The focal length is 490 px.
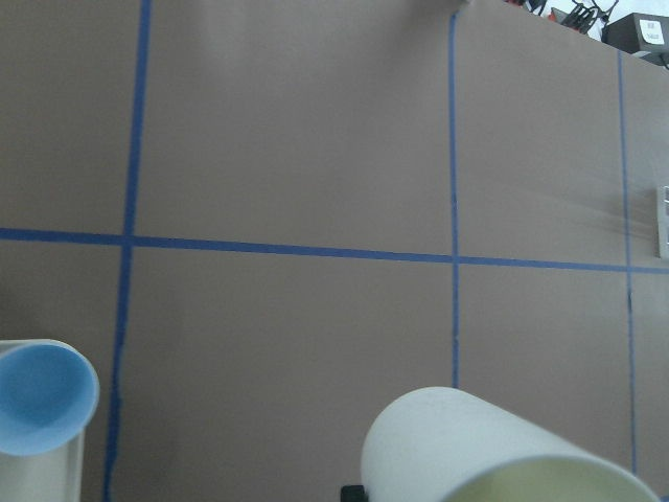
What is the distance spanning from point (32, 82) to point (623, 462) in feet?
3.099

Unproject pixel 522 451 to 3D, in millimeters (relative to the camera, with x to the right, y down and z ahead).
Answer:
(55, 58, 142)

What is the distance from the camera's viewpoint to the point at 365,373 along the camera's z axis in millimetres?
560

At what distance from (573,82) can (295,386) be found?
670mm

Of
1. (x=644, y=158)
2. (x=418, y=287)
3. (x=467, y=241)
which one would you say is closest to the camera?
(x=418, y=287)

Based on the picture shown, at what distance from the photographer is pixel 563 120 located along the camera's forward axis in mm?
778

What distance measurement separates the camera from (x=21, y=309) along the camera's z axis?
1.325ft

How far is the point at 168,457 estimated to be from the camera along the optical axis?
1.476ft

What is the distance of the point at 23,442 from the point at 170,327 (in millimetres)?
154

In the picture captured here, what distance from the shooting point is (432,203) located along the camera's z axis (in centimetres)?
63.1

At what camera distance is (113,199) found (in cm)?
44.6

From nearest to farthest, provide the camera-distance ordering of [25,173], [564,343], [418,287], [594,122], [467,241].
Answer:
[25,173] → [418,287] → [467,241] → [564,343] → [594,122]

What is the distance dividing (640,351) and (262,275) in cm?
69.1

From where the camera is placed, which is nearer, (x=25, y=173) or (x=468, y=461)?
(x=468, y=461)

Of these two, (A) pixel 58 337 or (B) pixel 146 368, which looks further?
(B) pixel 146 368

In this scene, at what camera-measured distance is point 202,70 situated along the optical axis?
0.498m

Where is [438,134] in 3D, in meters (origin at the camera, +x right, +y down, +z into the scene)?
(0.137, -0.159, 0.646)

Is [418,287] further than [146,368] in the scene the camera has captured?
Yes

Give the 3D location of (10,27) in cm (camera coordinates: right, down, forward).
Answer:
(-28.2, -19.6, 41.9)

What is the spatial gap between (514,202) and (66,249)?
574 mm

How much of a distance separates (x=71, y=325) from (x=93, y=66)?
0.237 m

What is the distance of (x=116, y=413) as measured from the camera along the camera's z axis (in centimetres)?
43.2

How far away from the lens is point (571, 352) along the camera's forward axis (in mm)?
739
